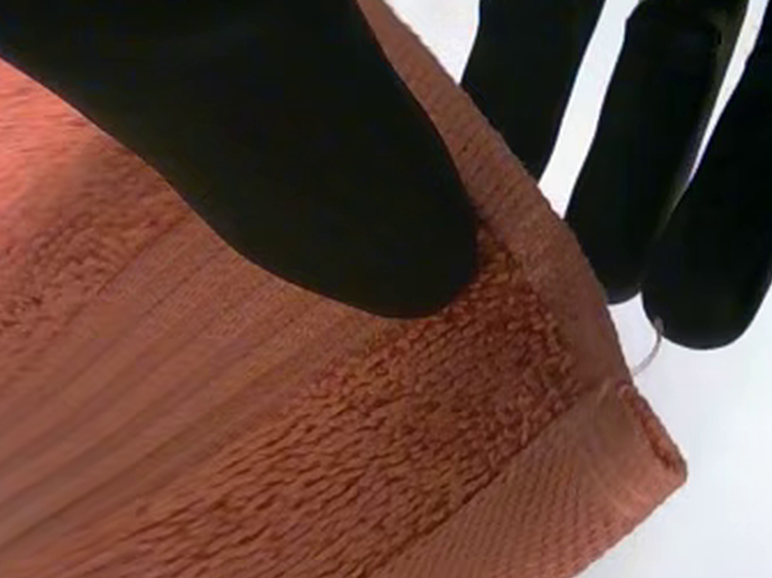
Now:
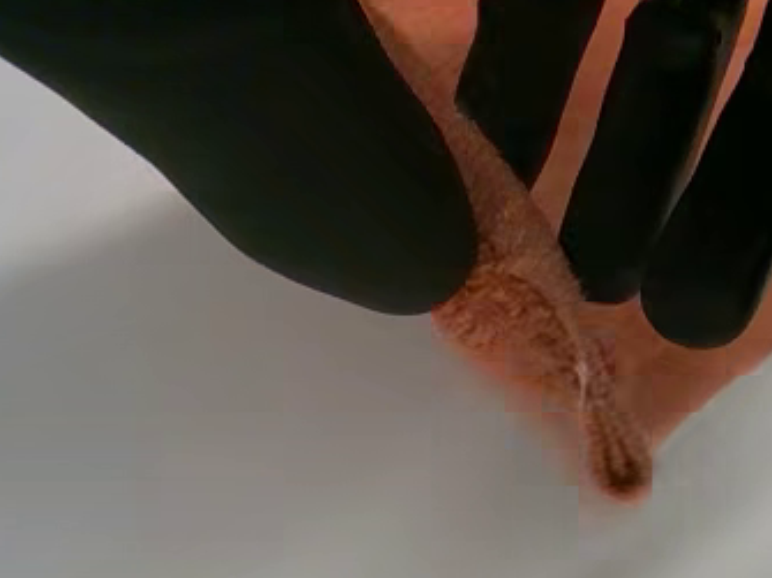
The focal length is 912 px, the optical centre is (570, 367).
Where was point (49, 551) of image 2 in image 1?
out of view
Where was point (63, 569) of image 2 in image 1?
out of view
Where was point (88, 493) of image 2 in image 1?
out of view
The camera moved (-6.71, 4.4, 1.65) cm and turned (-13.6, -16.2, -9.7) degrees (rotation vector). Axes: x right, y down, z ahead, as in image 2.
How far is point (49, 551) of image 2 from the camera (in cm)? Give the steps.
Match in image 1: out of view, so can't triangulate
Depth: about 19.2 cm
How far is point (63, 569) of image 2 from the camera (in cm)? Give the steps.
Match in image 1: out of view, so can't triangulate
Depth: about 19.2 cm
